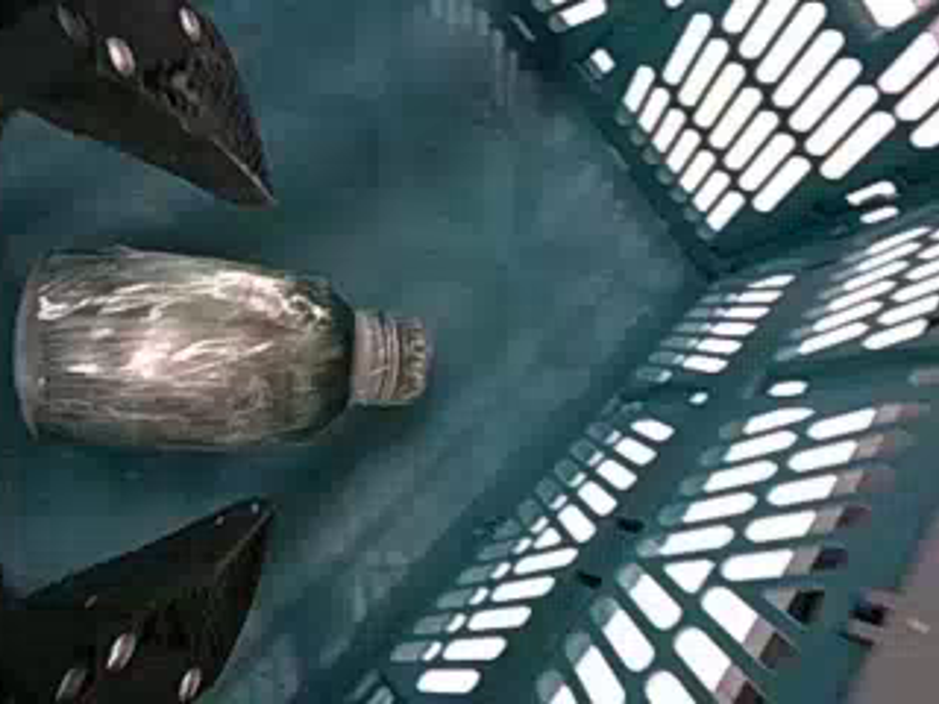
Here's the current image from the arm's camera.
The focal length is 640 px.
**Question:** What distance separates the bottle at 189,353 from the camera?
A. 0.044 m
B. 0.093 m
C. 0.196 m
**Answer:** C. 0.196 m

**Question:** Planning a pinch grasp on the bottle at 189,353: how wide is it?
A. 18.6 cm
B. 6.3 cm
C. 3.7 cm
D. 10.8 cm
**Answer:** B. 6.3 cm

